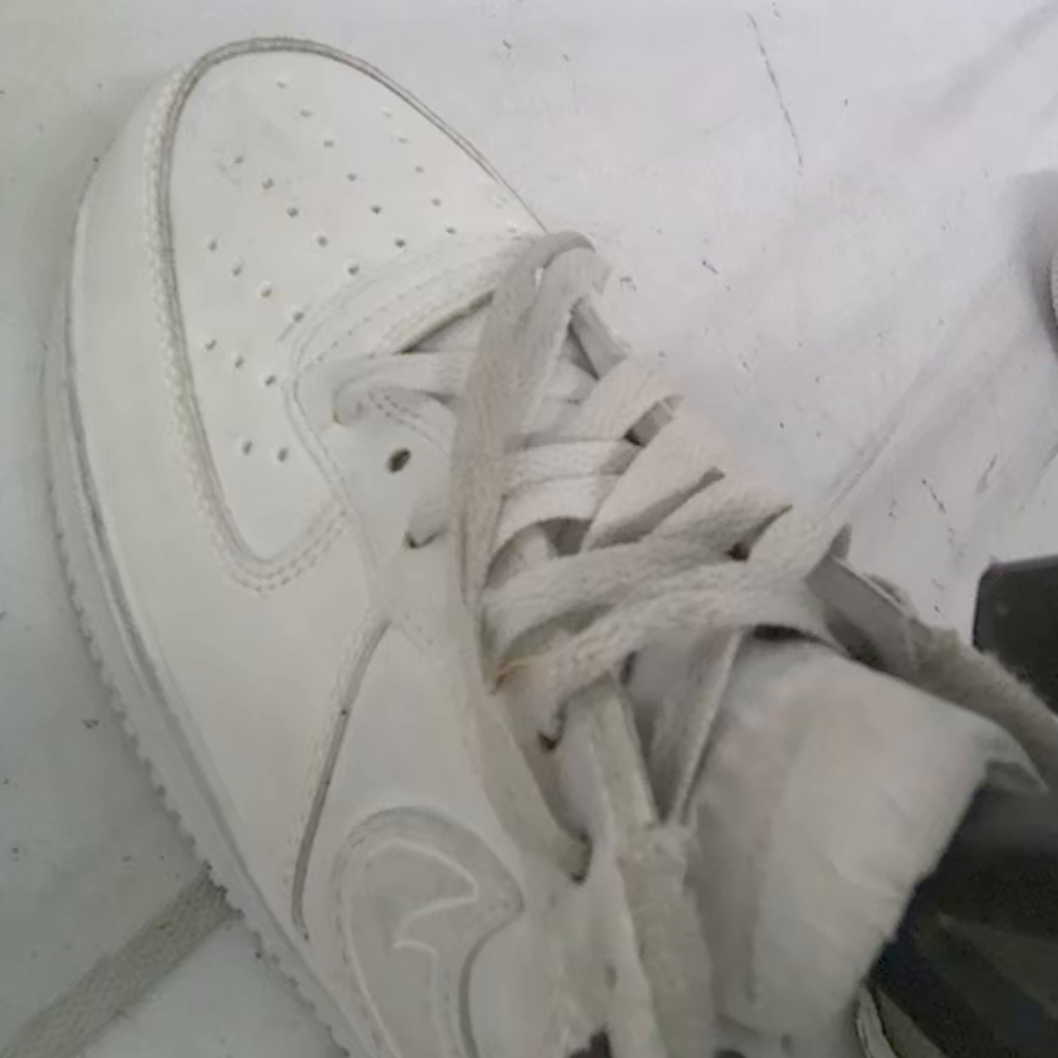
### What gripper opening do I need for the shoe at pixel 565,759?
98 mm

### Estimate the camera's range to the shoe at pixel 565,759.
105 mm

